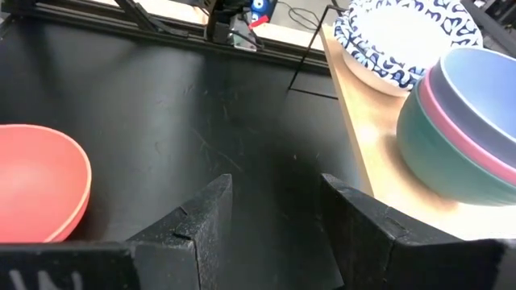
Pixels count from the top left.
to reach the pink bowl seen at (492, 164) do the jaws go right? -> yes
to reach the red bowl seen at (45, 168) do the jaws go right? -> no
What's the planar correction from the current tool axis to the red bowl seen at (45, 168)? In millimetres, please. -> Move 280 millimetres left and 91 millimetres down.
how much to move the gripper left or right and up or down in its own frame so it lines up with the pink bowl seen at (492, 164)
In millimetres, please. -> Move 154 millimetres right and 22 millimetres down.
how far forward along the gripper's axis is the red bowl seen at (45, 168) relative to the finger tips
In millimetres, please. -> 201 millimetres in the pointing direction.
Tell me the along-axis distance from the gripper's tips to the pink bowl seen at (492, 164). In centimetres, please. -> About 6.9 centimetres along the axis.
